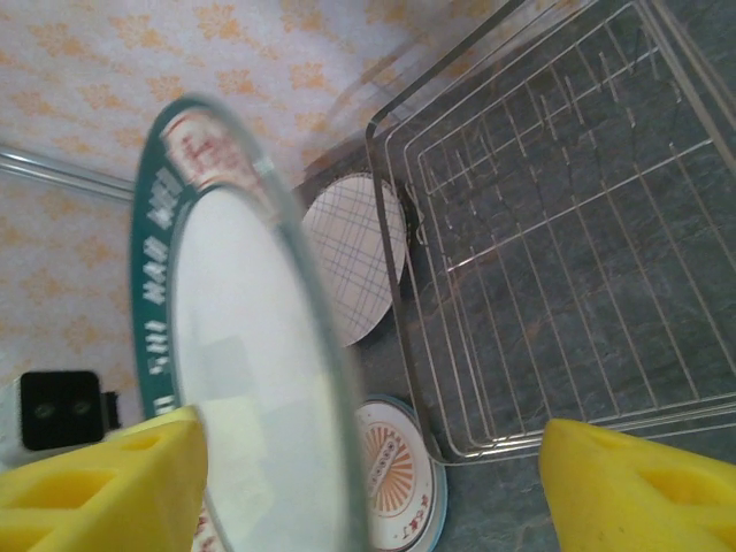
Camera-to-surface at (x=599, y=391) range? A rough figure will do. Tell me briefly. The depth is 416 mm.
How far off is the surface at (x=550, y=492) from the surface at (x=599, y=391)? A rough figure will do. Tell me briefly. Estimated: 376 mm.
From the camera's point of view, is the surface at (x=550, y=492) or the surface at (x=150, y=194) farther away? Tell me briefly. My answer is the surface at (x=150, y=194).
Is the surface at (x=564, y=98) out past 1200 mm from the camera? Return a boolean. False
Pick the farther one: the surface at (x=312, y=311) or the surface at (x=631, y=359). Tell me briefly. That would be the surface at (x=631, y=359).
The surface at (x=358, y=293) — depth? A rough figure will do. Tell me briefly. That's 638 mm.
